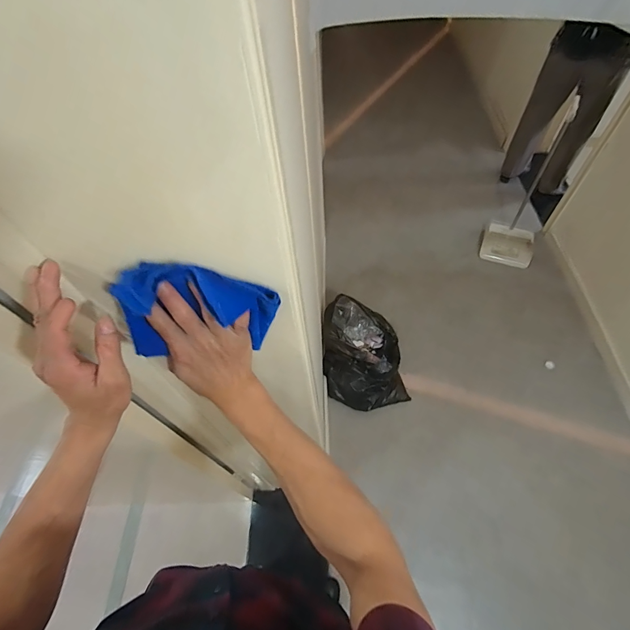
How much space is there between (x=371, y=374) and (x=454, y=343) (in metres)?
0.768

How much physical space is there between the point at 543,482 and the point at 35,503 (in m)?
2.137

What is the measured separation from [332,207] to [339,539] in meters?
2.282

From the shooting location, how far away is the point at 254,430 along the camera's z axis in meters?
0.441

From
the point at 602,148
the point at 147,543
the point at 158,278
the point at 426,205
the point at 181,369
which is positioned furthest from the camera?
the point at 426,205

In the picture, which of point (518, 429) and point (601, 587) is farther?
point (518, 429)

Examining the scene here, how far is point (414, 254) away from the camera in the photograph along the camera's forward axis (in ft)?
7.284

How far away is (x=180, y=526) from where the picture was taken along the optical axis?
1.451 meters

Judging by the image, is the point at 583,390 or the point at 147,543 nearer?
the point at 147,543

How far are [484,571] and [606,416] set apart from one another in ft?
3.079

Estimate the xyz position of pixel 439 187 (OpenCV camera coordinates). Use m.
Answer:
(0.871, -0.891, 2.513)

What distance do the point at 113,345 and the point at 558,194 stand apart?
2655mm

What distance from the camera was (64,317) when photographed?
322 mm

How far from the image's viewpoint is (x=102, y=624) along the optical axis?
454mm

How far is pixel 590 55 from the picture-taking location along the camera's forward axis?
5.822ft

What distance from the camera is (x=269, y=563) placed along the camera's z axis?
1396 mm

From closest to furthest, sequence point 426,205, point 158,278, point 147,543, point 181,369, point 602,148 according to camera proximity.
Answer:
point 158,278
point 181,369
point 147,543
point 602,148
point 426,205

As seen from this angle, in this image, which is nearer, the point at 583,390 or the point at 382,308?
the point at 583,390

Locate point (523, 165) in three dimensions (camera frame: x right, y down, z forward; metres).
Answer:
(1.392, -0.999, 2.404)

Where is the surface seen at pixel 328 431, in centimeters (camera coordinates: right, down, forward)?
(6.1, 51.6, 159.0)

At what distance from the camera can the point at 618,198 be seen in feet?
5.731

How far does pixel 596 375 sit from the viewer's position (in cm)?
171.6

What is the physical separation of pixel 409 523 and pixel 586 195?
1.850m
